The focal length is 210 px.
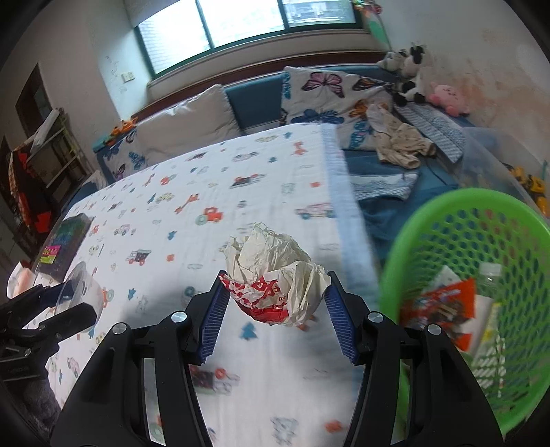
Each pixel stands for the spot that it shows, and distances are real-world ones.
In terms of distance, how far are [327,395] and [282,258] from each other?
12.4 centimetres

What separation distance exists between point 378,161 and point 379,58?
0.957m

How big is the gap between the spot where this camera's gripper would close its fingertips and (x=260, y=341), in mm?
80

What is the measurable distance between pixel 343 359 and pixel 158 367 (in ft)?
0.472

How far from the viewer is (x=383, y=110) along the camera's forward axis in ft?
2.699

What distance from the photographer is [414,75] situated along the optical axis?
0.720 m

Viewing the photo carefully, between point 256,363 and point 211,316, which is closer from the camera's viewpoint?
point 211,316

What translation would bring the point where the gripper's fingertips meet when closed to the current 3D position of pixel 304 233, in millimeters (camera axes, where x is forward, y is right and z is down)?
(109, 30, -23)

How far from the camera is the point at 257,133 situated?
1.559 feet

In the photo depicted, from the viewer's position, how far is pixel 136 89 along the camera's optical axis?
1.302 m

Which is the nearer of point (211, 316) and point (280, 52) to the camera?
point (211, 316)

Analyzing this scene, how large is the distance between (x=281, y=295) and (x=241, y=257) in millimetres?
31

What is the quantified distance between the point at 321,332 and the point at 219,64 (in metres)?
1.961

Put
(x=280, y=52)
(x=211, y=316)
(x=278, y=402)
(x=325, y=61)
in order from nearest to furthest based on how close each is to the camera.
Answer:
(x=211, y=316) < (x=278, y=402) < (x=325, y=61) < (x=280, y=52)

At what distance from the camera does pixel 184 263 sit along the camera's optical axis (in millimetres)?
248

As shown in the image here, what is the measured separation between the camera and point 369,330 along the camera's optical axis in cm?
7.2

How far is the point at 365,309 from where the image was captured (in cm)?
8.4

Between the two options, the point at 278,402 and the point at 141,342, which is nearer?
the point at 141,342

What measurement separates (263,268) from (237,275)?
15 mm

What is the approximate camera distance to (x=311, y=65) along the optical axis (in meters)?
1.107

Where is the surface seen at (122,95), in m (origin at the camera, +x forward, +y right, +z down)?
(1.135, -1.244, -1.023)

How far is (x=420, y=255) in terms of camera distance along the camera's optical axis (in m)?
0.205

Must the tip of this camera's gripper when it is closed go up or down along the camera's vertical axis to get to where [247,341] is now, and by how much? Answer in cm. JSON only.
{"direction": "down", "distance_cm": 7.1}

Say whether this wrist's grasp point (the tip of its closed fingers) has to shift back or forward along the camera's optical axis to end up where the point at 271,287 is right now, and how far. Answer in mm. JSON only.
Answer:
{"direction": "back", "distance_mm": 36}

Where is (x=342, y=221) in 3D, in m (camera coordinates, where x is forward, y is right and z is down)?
(0.237, 0.076, -0.001)

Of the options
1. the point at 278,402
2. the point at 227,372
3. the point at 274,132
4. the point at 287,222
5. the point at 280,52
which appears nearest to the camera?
the point at 278,402

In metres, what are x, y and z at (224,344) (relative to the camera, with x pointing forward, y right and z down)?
(0.169, -0.048, 0.113)
